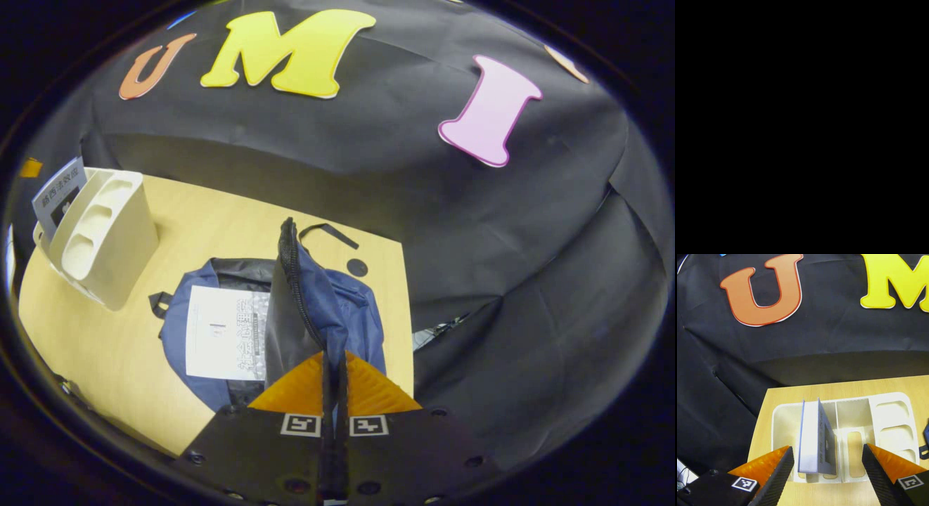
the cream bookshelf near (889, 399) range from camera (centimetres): 28.5
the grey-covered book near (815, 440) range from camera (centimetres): 21.9
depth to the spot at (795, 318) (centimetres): 43.1
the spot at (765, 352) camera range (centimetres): 55.9
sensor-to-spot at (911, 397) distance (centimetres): 44.7
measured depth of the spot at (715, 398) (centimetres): 68.0
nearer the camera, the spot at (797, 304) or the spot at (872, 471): spot at (872, 471)
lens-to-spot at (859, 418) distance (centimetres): 38.6
